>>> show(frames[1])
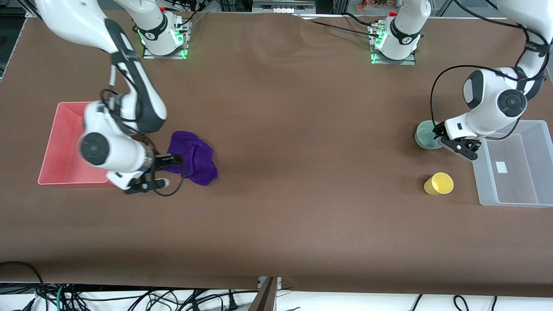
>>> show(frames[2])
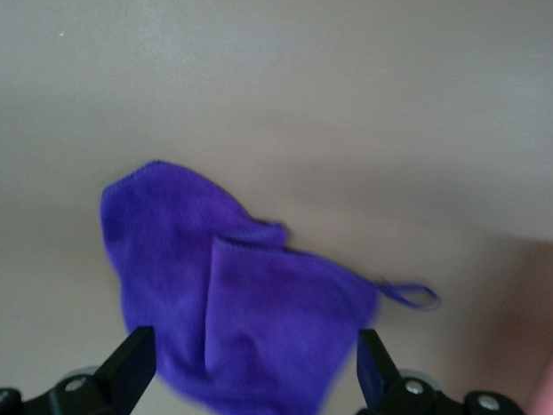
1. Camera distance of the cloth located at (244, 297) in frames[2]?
Roughly 25.3 cm
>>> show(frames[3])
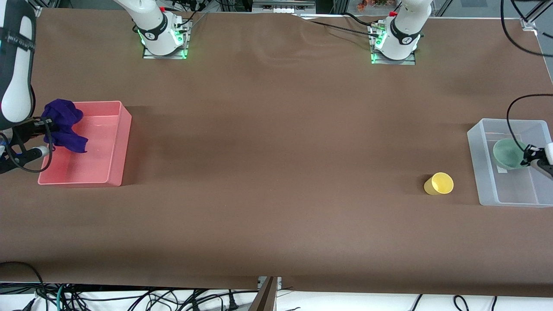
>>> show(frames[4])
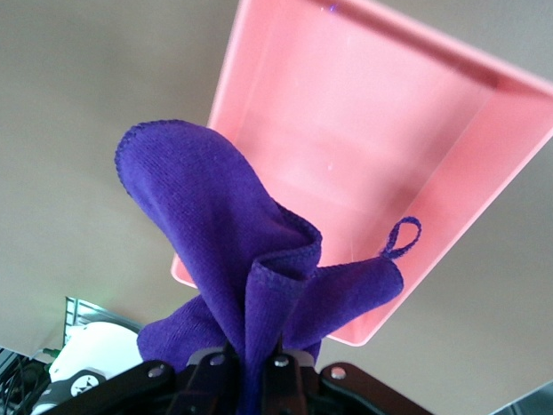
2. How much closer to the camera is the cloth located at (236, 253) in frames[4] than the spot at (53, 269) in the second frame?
14.7 cm
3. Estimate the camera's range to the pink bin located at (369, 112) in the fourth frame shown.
Roughly 35.2 cm
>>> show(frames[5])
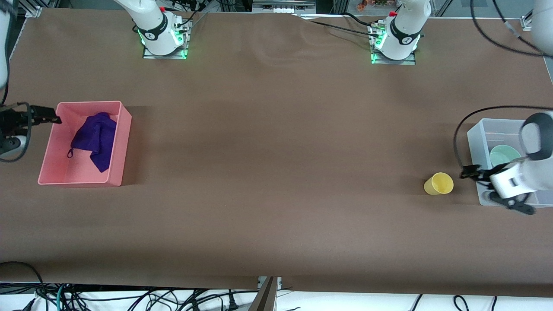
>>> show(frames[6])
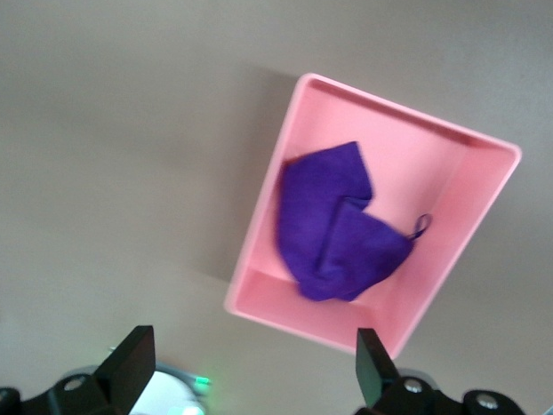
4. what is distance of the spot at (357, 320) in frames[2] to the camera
Roughly 26.4 cm
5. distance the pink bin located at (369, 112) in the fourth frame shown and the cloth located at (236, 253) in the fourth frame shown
Roughly 27.3 cm
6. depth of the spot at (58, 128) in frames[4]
Roughly 42.3 cm
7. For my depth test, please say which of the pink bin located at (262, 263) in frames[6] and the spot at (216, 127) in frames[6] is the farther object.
The pink bin located at (262, 263) in frames[6]
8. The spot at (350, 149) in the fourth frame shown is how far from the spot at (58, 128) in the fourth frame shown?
Roughly 35.4 cm
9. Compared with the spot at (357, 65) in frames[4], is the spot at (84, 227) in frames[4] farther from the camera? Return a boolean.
True
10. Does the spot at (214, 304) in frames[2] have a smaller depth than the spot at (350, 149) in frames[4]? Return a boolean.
True
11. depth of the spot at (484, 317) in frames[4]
Roughly 47.9 cm
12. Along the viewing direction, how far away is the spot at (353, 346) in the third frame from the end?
Roughly 55.5 cm
